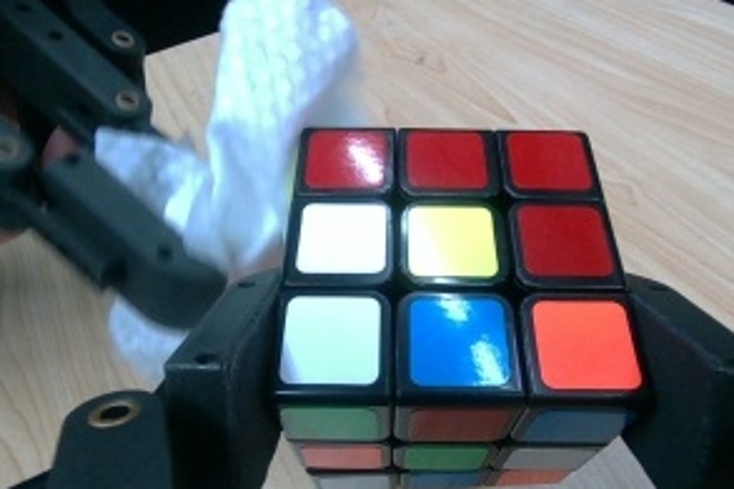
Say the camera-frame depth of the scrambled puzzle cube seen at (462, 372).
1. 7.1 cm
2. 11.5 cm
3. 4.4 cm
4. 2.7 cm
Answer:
1
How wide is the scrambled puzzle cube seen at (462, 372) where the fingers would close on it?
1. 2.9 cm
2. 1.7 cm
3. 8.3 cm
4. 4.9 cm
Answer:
4
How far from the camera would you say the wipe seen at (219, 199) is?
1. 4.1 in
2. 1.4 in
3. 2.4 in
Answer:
1
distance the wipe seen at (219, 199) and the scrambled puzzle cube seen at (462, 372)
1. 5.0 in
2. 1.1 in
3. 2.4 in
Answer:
3
